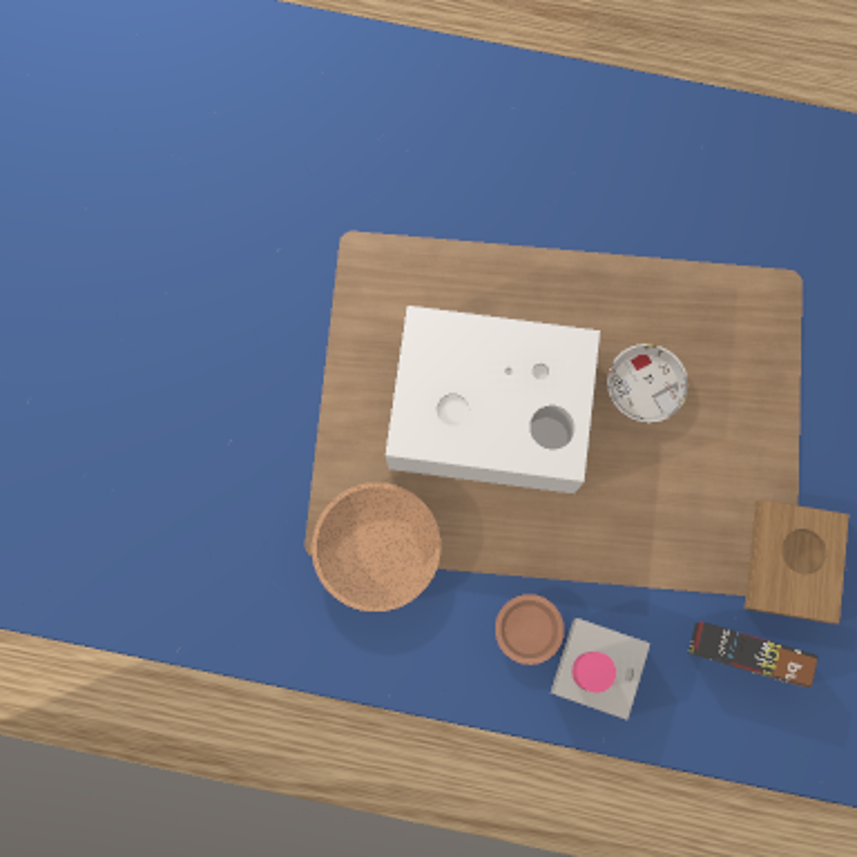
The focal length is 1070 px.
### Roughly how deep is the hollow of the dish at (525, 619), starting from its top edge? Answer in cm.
~1 centimetre.

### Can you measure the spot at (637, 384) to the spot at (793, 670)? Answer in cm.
~29 centimetres.

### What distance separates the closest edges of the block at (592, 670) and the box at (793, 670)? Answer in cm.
~4 centimetres.

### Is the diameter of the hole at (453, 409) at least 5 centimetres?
No.

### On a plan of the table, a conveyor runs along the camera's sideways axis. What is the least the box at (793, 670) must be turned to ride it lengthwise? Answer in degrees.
~17 deg.

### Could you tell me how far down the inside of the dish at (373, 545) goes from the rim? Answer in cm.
~2 centimetres.

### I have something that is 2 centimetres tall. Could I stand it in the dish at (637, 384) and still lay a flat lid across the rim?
No.

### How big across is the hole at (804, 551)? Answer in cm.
~4 centimetres.

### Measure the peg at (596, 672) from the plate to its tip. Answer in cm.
~3 centimetres.

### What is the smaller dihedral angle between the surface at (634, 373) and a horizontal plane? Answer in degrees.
~1 deg.

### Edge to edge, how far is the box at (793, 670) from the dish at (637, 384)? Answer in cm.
~19 centimetres.

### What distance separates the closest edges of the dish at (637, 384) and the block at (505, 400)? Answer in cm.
~2 centimetres.

